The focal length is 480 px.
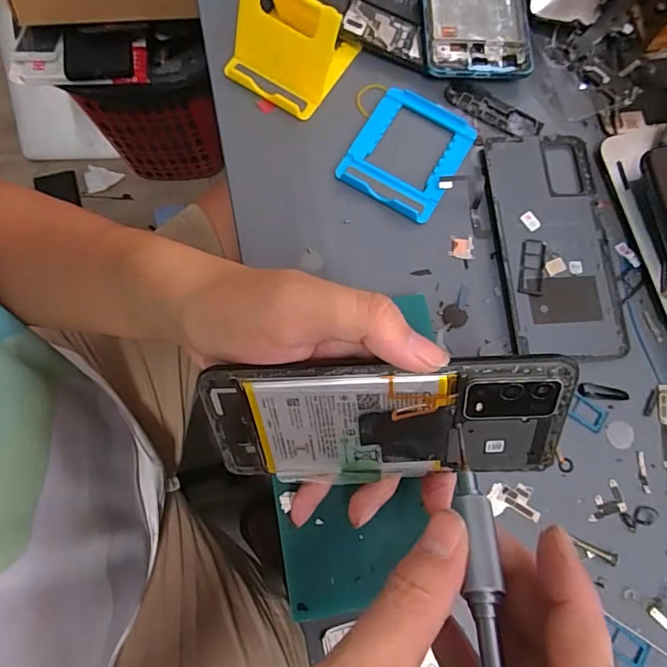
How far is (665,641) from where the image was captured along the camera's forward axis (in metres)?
0.267

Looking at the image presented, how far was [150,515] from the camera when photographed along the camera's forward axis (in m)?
0.439

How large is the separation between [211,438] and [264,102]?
0.689 m

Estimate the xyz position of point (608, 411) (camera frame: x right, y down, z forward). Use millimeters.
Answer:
(171, 49, 296)

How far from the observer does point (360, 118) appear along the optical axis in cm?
33.5

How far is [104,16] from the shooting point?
685 millimetres

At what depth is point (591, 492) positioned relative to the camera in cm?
28.6

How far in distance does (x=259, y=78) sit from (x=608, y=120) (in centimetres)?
24.8

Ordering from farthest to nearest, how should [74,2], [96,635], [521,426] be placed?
[74,2]
[96,635]
[521,426]

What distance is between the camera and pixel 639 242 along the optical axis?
0.316m

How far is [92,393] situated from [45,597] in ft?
0.511

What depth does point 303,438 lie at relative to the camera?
0.748 feet

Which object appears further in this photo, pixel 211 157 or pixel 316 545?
pixel 211 157

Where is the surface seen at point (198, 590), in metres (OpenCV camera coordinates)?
(-0.135, 0.257, 0.477)

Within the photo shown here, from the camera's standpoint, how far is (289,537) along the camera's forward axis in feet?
0.842

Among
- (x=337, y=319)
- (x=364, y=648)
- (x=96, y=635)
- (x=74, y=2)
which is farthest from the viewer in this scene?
(x=74, y=2)

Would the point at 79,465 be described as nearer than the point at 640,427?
No

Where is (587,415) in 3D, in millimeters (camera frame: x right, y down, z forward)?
(158, 51, 295)

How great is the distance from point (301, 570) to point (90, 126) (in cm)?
119.0

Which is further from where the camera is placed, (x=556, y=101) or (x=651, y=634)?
(x=556, y=101)

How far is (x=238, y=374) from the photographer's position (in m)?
0.206

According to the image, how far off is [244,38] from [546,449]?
0.320 metres

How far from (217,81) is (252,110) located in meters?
0.034
